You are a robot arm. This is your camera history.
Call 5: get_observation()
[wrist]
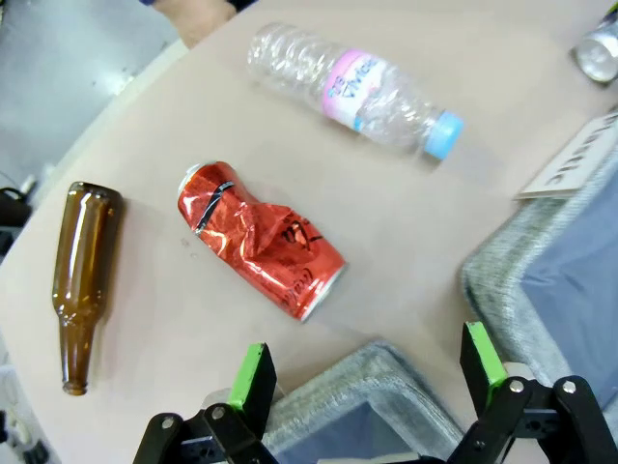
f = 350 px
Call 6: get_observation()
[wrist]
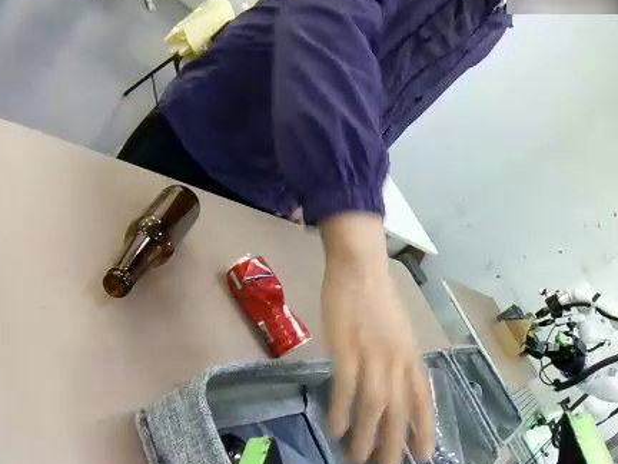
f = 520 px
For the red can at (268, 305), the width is 5.2 cm.
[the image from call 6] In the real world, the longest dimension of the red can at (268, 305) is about 12.7 cm.
